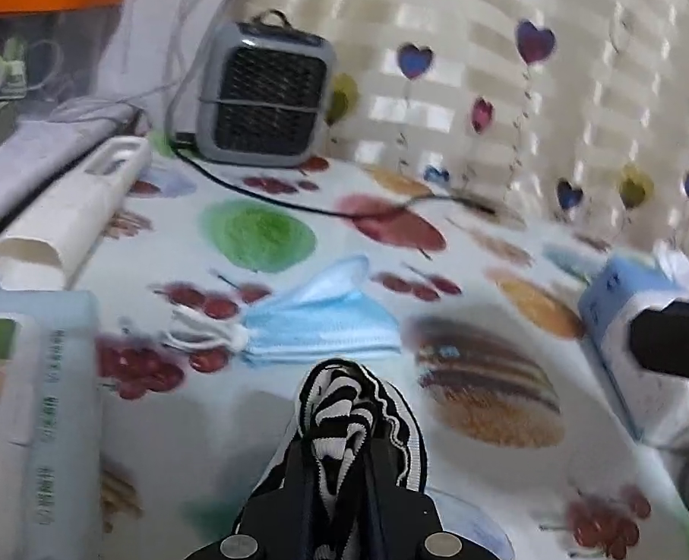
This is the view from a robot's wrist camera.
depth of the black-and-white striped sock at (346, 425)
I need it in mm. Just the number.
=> 111
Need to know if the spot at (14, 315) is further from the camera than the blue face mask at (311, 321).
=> no
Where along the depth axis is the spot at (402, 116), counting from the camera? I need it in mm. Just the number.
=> 563
